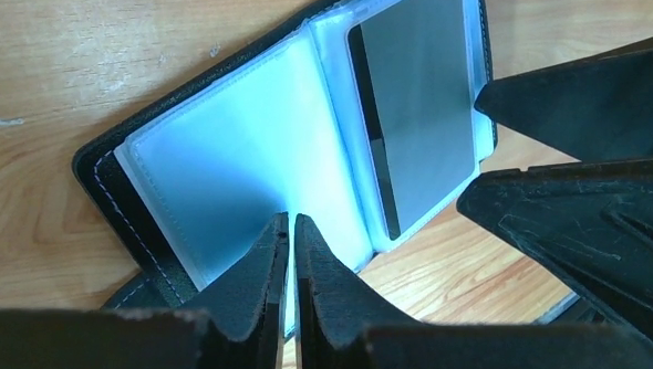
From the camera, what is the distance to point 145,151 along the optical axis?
4.49 inches

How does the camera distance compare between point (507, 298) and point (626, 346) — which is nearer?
point (626, 346)

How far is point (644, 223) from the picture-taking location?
12.4 centimetres

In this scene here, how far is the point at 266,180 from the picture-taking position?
141mm

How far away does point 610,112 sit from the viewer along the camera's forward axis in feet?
0.576

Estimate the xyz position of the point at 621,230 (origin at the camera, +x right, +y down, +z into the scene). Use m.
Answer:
(0.075, 0.012, 0.126)

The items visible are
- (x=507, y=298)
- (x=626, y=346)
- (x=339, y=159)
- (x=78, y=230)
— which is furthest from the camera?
(x=507, y=298)

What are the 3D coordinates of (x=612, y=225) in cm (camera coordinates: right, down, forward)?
(7.3, 1.0, 12.7)

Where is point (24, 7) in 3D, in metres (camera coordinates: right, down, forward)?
(-0.062, -0.037, 0.093)

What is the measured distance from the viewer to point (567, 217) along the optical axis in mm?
130

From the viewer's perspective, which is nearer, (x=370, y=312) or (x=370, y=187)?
(x=370, y=312)

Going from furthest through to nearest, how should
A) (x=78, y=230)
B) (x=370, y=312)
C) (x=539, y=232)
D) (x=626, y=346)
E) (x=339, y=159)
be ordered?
(x=339, y=159), (x=539, y=232), (x=78, y=230), (x=370, y=312), (x=626, y=346)

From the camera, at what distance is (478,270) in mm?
271

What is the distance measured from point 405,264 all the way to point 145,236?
130mm

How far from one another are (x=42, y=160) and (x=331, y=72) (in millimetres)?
81

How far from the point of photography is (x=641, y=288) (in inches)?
5.30

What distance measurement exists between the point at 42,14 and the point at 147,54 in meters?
0.024

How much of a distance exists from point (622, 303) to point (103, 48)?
0.150 meters

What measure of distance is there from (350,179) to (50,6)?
102 mm

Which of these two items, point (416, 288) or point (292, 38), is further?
point (416, 288)

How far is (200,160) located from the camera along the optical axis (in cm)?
12.5

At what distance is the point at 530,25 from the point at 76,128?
20.4 cm

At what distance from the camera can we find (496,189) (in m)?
0.133
